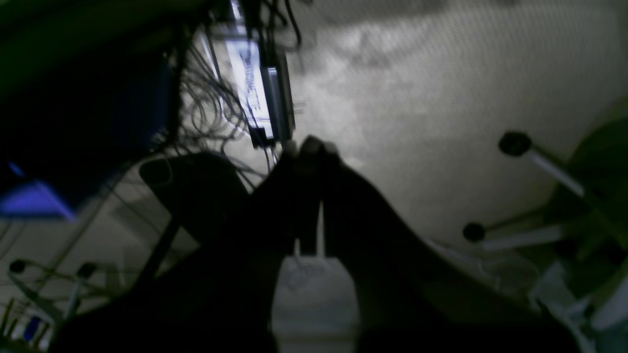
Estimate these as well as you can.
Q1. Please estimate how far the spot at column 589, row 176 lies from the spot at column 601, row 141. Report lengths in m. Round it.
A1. 0.14

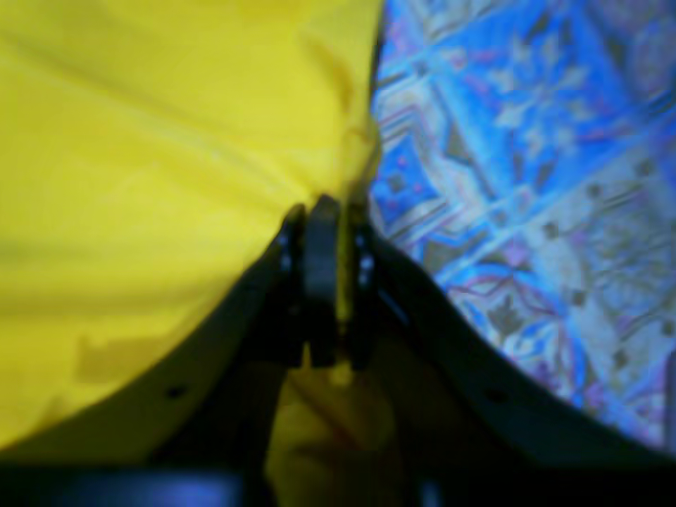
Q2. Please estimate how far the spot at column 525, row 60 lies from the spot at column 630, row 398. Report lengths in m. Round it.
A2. 0.18

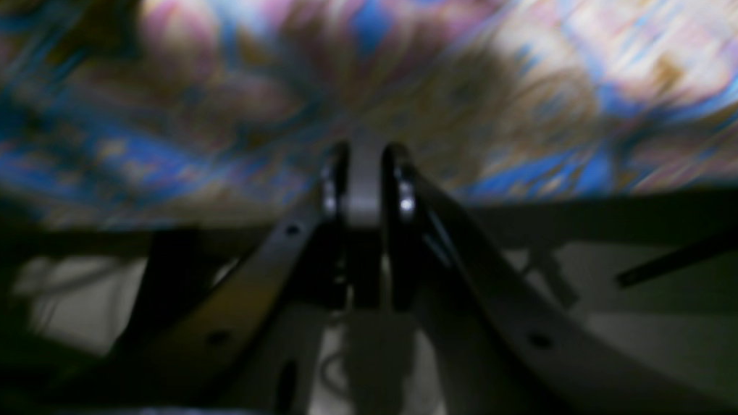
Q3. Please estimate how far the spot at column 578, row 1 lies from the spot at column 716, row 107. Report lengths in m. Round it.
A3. 0.08

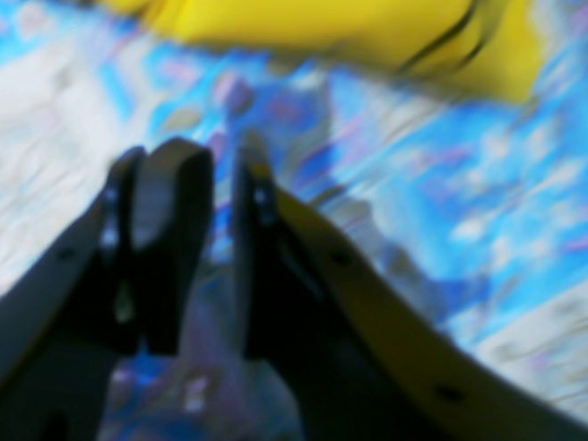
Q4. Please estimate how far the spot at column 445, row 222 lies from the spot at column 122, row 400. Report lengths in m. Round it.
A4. 0.14

